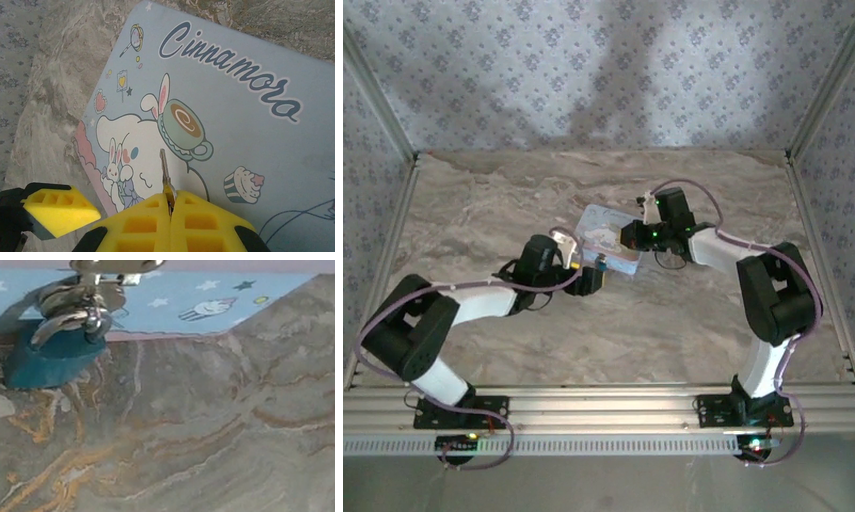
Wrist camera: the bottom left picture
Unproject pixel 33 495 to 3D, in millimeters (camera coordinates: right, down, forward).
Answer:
(-39, 32, 150)

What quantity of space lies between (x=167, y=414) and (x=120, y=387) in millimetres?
20

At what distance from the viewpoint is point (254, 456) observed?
0.20m

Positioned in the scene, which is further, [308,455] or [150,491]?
[308,455]

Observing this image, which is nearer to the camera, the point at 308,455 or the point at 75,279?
the point at 75,279

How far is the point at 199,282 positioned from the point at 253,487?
0.279ft

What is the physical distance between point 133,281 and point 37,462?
0.07 m

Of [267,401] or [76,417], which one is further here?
[267,401]

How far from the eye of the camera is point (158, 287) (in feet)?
0.46

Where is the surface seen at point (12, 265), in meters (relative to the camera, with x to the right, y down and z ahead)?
(-0.031, -0.024, 0.100)

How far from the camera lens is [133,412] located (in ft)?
0.57

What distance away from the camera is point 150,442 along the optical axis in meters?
0.17

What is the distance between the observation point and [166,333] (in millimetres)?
184

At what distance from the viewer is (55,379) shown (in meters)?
0.15

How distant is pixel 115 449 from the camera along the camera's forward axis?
16.8 centimetres

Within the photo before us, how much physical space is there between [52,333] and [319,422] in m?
0.13

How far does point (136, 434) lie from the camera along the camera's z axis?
173 millimetres

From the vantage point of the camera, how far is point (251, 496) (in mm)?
189

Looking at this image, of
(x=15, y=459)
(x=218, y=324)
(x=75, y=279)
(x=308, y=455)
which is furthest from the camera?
(x=308, y=455)

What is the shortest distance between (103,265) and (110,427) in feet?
0.24

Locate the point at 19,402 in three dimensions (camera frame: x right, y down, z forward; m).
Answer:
(-0.046, 0.005, 0.156)

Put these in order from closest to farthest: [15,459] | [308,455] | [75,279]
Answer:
[75,279], [15,459], [308,455]

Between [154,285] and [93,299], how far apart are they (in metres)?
0.02
